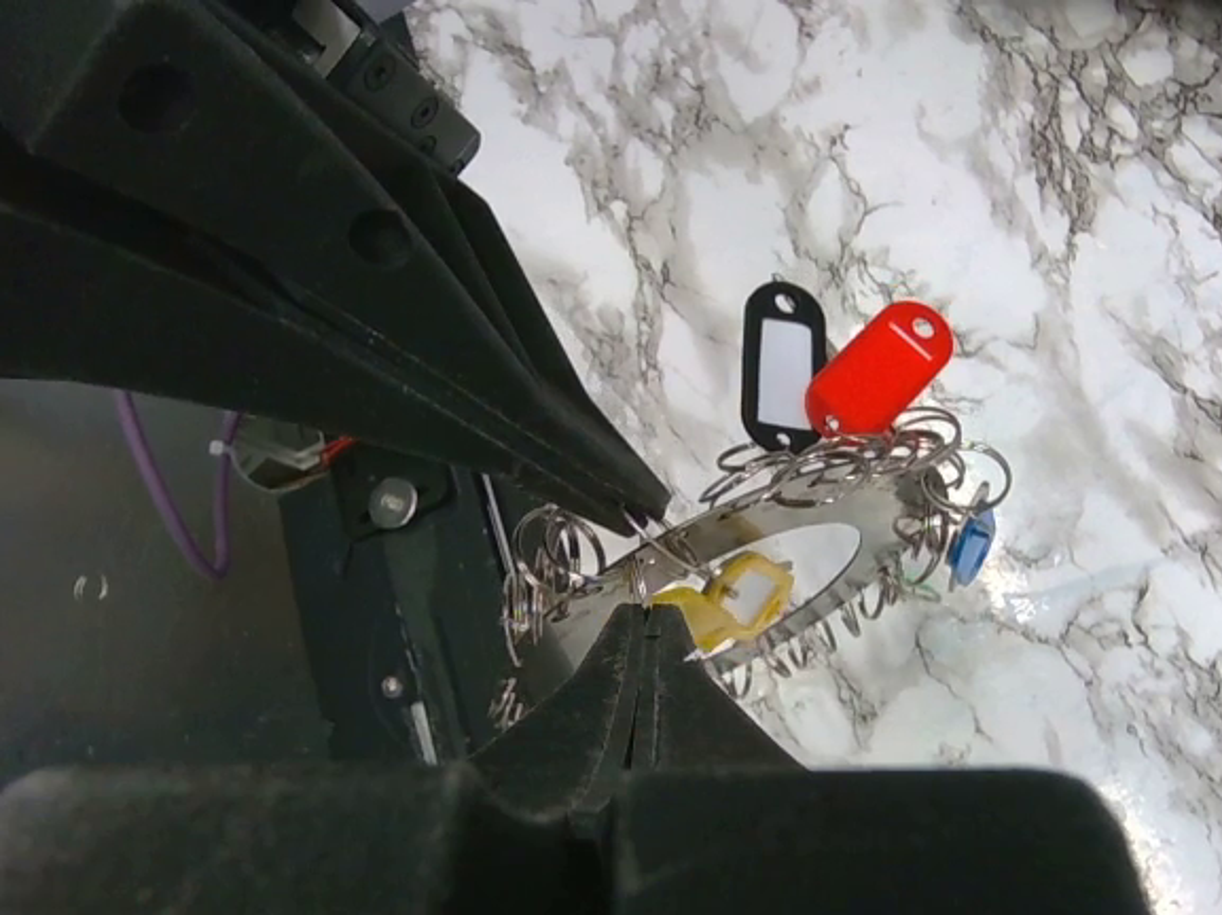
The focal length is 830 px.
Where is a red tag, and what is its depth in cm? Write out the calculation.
Pixel: (901, 350)
Edge pixels: (849, 343), (910, 404)
Apparent size = √((910 − 849)² + (404 − 343)²) = 86 px
Physical size ≈ 2.2 cm
Depth = focal length × physical size ÷ apparent size = 830 × 2.2 ÷ 86 = 21.2 cm
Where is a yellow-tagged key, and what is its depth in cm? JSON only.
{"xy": [746, 598], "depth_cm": 19.7}
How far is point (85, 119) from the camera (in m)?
0.082
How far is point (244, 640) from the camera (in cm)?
47.9
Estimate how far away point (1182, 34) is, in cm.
39.9
